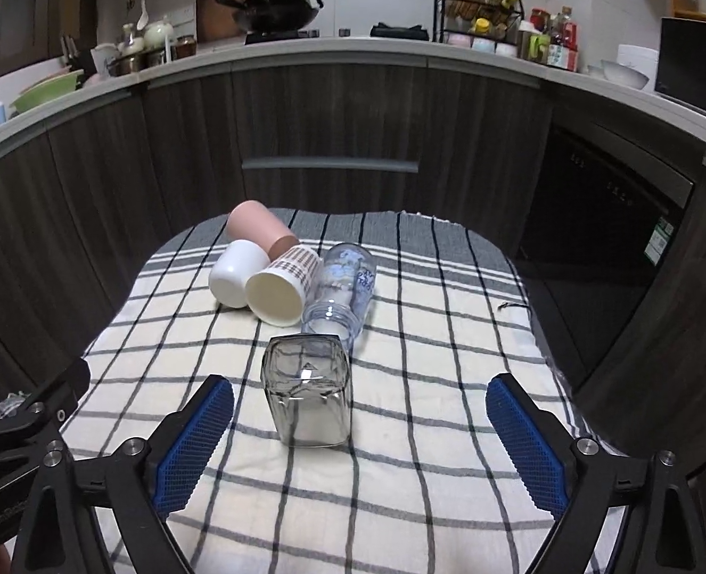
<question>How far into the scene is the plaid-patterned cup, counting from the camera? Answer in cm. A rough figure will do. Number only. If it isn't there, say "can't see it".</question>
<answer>34</answer>
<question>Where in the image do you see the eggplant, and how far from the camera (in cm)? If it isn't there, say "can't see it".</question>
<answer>can't see it</answer>
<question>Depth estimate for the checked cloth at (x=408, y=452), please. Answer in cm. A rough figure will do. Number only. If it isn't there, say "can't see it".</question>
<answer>26</answer>
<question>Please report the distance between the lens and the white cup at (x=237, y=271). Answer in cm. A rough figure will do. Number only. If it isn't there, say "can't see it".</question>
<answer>37</answer>
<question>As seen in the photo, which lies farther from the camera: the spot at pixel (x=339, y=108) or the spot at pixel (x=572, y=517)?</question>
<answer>spot at pixel (x=339, y=108)</answer>
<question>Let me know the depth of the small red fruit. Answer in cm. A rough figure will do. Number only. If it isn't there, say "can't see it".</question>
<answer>can't see it</answer>
